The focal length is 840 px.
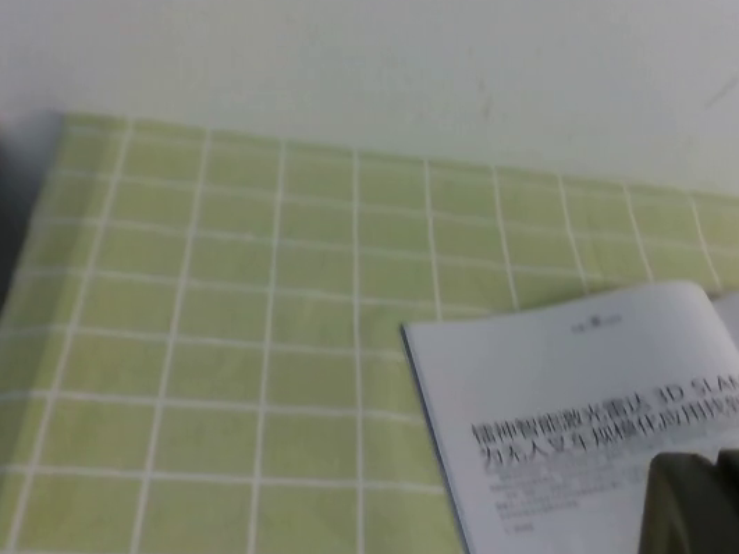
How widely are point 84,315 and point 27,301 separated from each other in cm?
3.1

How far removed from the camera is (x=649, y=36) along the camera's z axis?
51.8 centimetres

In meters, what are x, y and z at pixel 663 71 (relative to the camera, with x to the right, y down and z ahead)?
(0.186, -0.130, 0.538)

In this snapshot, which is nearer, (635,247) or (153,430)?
(153,430)

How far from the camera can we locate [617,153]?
0.59 metres

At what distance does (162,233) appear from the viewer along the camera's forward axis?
1.649ft

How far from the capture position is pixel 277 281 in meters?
0.49

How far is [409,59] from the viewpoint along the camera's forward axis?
0.53m

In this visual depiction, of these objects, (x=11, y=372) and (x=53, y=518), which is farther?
(x=11, y=372)

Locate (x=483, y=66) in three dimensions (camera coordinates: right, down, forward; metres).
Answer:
(0.071, -0.132, 0.531)

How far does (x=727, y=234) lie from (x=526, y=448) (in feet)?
0.92

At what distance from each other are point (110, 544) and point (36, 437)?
6.6cm

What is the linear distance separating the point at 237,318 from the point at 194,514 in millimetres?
121

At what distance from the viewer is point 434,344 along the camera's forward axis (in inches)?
19.03

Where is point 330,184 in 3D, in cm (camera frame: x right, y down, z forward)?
(-2.6, -6.2, 56.6)

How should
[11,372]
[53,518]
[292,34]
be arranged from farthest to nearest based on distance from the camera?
[292,34]
[11,372]
[53,518]

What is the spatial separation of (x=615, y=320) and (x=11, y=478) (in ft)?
1.16

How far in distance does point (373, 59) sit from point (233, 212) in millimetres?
129

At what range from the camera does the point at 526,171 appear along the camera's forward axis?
608mm

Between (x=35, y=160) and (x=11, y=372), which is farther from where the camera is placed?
(x=35, y=160)

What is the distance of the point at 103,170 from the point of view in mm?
530

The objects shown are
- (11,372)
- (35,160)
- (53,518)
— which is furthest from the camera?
(35,160)

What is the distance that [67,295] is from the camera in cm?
45.5
